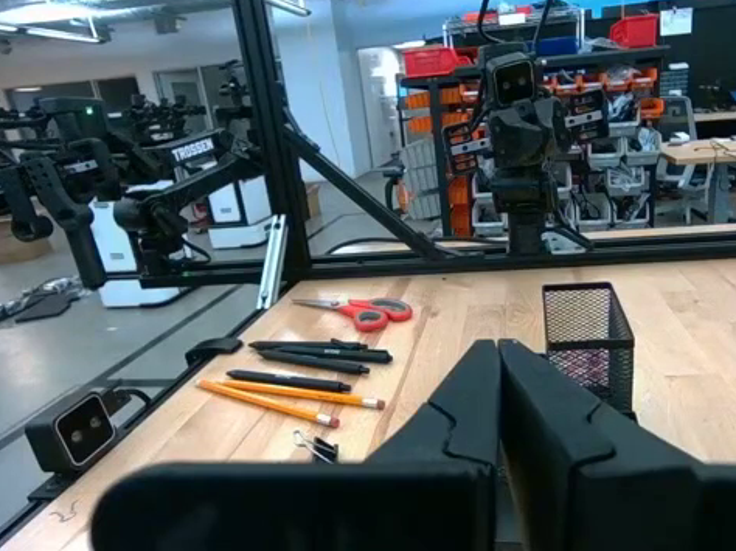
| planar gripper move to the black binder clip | 10.3 cm to the left, then 20.4 cm down |
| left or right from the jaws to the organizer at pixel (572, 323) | Right |
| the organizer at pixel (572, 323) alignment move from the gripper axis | 8.7 cm to the right, then 11.7 cm down |
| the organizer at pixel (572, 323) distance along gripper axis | 25.3 cm |
